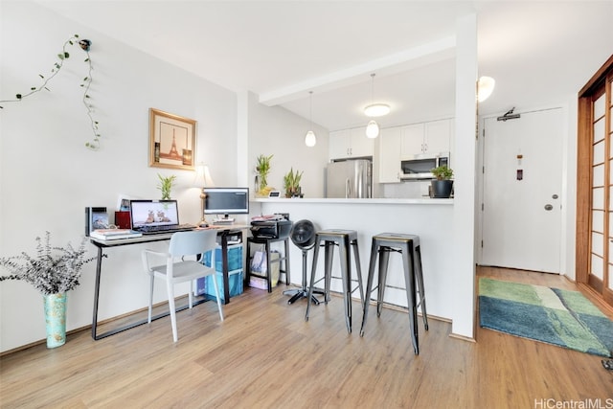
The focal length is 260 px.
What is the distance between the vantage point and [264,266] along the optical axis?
3197 mm

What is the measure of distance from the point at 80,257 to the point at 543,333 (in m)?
3.74

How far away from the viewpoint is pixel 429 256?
7.90 feet

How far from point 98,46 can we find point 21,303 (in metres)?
2.09

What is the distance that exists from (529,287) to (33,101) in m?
5.15

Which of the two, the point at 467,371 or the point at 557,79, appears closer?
the point at 467,371

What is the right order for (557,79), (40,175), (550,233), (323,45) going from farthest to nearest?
1. (550,233)
2. (557,79)
3. (323,45)
4. (40,175)

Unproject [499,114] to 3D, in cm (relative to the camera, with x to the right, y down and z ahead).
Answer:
(303, -141, 414)

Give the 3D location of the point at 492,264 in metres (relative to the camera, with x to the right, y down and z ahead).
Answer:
(2.98, 0.97, 4.21)

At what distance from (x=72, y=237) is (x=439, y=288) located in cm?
312

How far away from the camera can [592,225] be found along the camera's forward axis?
3207 mm

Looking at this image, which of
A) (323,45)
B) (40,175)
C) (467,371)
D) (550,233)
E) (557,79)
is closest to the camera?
(467,371)

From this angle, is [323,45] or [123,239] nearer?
[123,239]

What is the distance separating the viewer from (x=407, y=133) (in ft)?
15.5

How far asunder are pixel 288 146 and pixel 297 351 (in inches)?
122

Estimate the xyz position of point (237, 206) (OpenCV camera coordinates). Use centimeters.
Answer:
(-80, 2, 304)

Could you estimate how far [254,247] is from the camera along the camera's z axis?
3506 millimetres

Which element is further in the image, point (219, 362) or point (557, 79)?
point (557, 79)

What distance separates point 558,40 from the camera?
7.57 feet

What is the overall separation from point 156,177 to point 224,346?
175 cm

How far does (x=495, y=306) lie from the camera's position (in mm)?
2633

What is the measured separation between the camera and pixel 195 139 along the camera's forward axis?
301 cm

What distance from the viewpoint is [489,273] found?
12.6 ft
